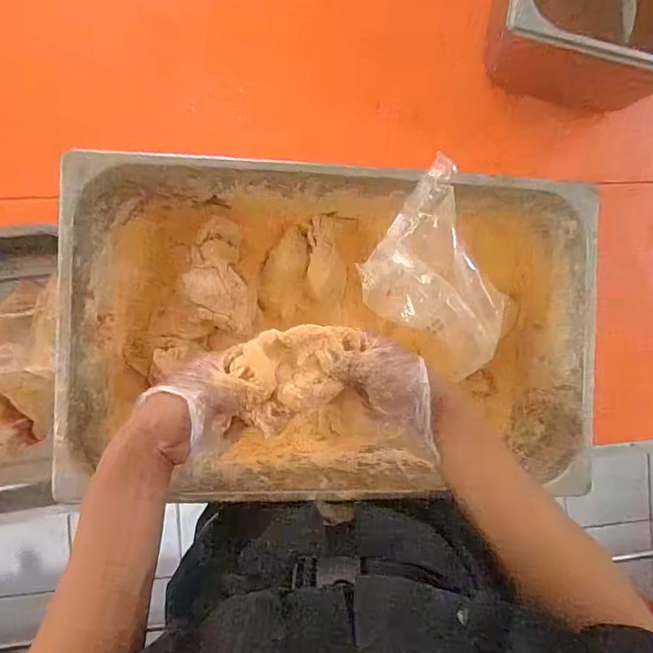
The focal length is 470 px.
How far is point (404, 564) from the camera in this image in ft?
1.100

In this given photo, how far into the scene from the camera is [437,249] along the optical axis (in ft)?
1.451

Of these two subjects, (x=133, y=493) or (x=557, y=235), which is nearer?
(x=133, y=493)

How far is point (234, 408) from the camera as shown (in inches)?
15.81

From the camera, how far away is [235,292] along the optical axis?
49.9 cm

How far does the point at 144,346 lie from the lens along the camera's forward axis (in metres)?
0.537

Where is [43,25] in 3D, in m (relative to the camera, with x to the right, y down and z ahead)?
(-0.389, -0.413, 0.641)

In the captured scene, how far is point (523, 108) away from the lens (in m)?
0.712

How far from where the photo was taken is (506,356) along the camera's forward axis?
2.019 feet

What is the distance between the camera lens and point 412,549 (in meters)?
0.359

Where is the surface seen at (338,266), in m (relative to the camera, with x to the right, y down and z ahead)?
(0.014, -0.071, 0.556)

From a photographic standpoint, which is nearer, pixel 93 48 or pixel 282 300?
pixel 282 300

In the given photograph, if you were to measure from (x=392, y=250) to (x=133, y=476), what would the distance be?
30.5 cm

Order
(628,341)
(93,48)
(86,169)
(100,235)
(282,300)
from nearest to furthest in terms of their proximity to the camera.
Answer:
(86,169) < (100,235) < (282,300) < (93,48) < (628,341)

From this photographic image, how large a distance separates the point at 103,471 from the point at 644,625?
1.362ft

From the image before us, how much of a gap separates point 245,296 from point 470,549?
0.323 meters

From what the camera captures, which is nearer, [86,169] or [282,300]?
[86,169]

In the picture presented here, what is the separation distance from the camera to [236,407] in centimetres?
40.2

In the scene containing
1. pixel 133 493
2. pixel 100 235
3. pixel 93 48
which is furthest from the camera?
pixel 93 48

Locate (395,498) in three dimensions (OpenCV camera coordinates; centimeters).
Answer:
(6.5, 16.2, 43.9)

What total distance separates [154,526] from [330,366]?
7.52 inches

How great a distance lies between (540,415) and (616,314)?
358 mm

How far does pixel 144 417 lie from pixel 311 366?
0.142 metres
